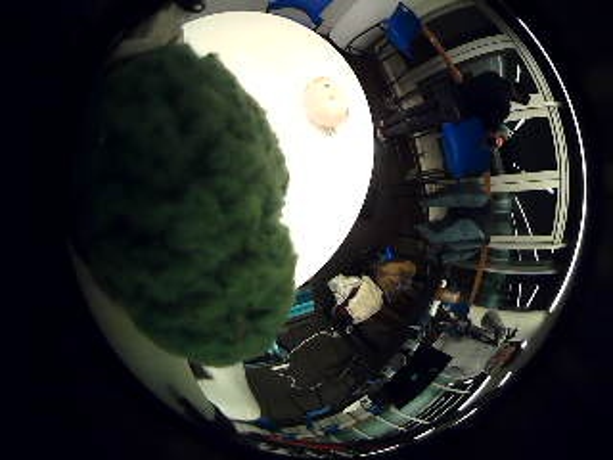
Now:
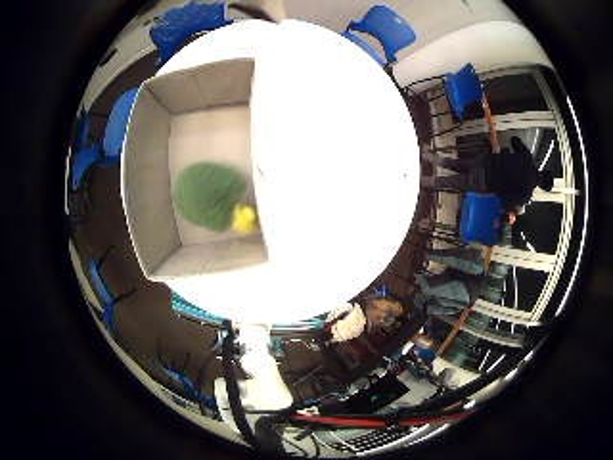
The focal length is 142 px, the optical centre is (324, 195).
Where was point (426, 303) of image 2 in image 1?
[439, 253]
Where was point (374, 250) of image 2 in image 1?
[331, 190]
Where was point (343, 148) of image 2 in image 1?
[251, 86]
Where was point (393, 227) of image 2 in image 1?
[349, 158]
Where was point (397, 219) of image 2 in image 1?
[352, 148]
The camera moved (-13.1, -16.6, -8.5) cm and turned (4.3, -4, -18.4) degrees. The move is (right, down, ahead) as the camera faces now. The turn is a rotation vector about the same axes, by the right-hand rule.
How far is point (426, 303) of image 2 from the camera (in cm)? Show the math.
In image 1: (439, 253)
Lens distortion: too large to triangulate
Estimated depth ≈ 98.2 cm
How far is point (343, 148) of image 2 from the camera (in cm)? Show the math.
In image 1: (251, 86)
Lens distortion: too large to triangulate
Estimated depth ≈ 40.2 cm
